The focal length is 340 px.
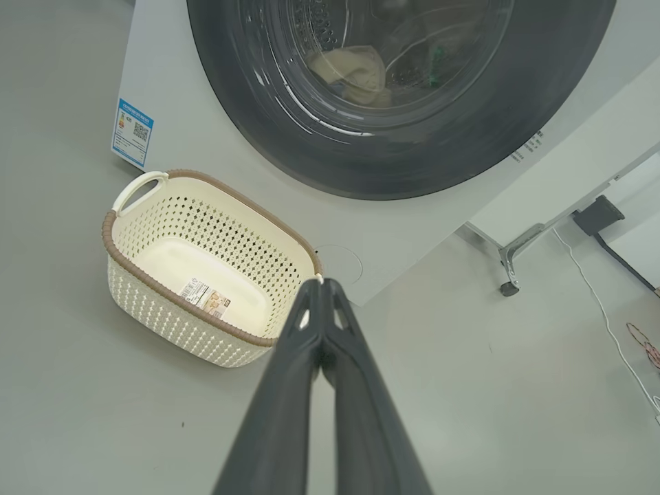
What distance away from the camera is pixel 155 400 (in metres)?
0.438

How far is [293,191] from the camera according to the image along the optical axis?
604 mm

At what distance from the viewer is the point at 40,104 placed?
64.9 centimetres

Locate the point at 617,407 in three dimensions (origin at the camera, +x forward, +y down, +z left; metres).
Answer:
(1.258, 0.628, -1.130)

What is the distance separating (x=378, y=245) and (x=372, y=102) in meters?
0.251

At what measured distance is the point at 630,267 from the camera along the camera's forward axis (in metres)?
3.510

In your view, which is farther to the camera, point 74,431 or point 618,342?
point 618,342

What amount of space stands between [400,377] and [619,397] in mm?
1251

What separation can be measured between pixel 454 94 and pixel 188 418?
0.587m

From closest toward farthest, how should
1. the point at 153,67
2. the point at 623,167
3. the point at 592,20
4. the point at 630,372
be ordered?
the point at 592,20
the point at 153,67
the point at 623,167
the point at 630,372

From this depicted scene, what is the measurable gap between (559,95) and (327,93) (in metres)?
0.322

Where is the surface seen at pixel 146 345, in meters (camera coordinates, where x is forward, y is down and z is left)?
(0.479, 0.147, 0.276)

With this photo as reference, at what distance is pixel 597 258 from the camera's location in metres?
2.920

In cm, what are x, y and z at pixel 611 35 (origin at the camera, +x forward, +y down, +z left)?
(39.2, -25.1, -33.2)

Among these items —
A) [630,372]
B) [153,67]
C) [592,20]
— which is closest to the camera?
[592,20]

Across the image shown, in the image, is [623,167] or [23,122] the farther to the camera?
[623,167]

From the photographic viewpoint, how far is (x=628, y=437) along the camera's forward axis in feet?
3.806

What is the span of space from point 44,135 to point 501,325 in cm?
135.0

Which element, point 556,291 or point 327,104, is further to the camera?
point 556,291

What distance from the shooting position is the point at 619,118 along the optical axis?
1040mm

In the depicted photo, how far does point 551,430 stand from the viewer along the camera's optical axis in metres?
0.915

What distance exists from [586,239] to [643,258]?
2.586 feet

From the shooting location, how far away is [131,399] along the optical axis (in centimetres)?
42.4
